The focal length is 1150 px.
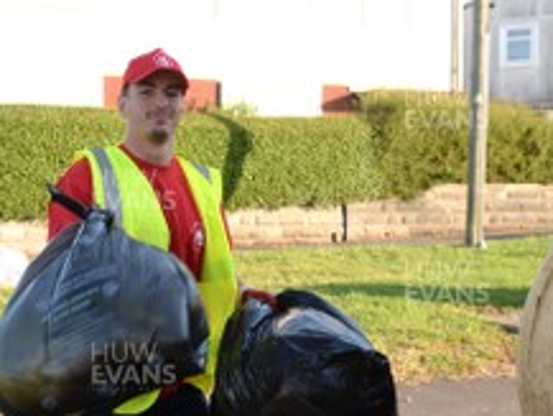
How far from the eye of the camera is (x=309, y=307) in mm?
3333

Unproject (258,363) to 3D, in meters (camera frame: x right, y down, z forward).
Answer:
(-0.05, 0.42, 3.10)

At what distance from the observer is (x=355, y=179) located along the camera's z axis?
19310 millimetres

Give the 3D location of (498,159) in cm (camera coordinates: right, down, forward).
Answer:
(389, -83, 2105)

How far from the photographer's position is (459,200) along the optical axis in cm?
2017

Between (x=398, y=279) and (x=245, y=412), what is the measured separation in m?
9.40

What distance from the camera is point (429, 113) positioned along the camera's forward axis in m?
19.8

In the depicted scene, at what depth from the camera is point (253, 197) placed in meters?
18.4

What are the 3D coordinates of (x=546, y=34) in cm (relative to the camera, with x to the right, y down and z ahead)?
(824, -528, 3709)

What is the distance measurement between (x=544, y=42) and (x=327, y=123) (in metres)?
19.7

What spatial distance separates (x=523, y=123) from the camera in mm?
21278

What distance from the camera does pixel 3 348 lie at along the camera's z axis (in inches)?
115

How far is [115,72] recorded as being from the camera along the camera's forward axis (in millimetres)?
23096

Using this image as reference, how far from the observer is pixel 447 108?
797 inches

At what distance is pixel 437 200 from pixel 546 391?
16.9m

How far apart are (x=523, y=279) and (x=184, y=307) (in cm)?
970
